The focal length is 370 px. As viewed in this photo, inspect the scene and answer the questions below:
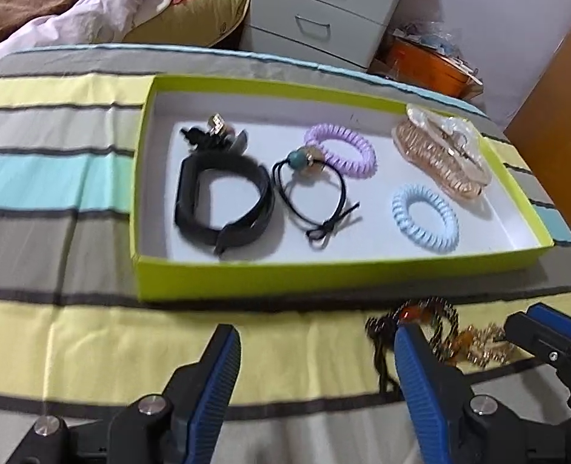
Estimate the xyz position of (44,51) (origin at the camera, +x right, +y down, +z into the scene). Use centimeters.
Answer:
(-23.7, -17.3, 27.5)

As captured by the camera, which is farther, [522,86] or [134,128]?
[522,86]

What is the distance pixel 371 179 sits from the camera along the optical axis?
25.8 centimetres

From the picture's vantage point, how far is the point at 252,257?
7.52 inches

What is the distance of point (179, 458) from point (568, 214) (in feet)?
3.188

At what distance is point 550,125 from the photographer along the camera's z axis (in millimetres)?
936

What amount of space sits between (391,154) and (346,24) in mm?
775

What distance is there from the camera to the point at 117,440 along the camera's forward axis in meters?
0.065

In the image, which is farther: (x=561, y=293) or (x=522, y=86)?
(x=522, y=86)

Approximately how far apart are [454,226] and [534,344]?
10.7 centimetres

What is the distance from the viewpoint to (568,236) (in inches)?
11.84

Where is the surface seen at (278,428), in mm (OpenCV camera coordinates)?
(-4, 83, 143)

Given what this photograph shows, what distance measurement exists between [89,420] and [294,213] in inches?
5.92

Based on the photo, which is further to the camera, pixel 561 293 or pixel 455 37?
pixel 455 37

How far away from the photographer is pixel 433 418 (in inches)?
2.95

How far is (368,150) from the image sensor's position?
267mm

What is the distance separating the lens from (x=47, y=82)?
0.805 ft

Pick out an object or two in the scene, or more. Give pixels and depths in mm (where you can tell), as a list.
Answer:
- black beaded elastic (314,195): 232 mm
- black band (220,204)
